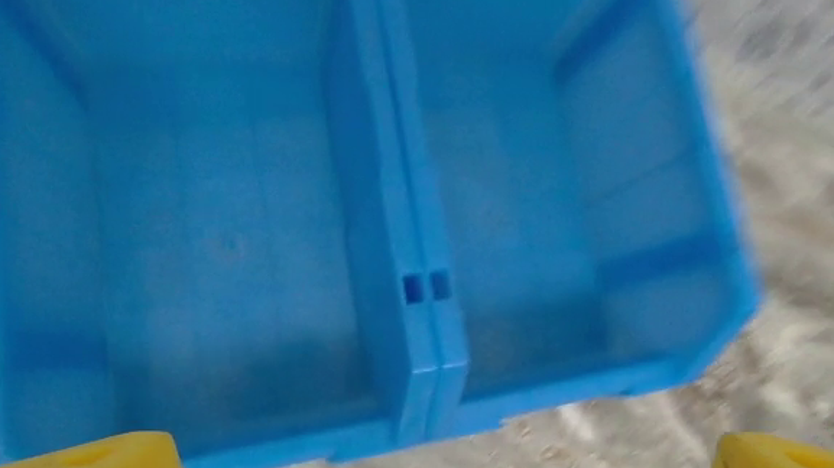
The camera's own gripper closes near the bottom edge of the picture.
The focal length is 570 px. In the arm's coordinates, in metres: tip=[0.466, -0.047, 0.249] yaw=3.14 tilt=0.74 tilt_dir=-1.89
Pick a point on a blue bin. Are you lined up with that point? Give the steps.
Blue bin: at (216, 176)
Spot straight below the gripper: (338, 421)
Offset right in the image ≈ -0.067 m
Offset up in the image ≈ 0.128 m
Image right, in the arm's axes = (cos(yaw), sin(yaw)) = (cos(3.14), sin(3.14)) = (-1.000, 0.002)
Image up, in the arm's axes = (-sin(yaw), cos(yaw)) = (-0.002, -1.000)
Move = offset right × image right + offset up × image up = -0.067 × (-1.000, 0.002) + 0.128 × (-0.002, -1.000) = (0.067, -0.128) m
Target = tip + move = (0.466, -0.047) + (0.067, -0.128) = (0.533, -0.175) m
Distance to move = √(0.067² + (-0.128)²) = 0.144 m
Lined up (within 0.02 m)? 0.144 ≥ 0.02, so no
